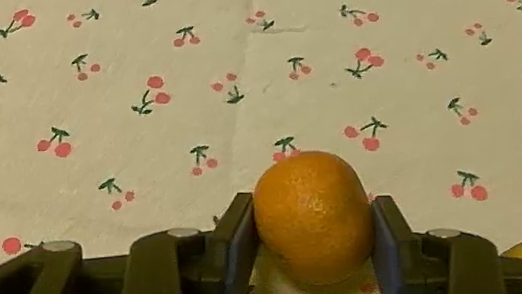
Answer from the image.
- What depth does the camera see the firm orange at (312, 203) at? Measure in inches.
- 5.2 inches
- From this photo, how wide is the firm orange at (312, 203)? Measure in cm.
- 2.8 centimeters
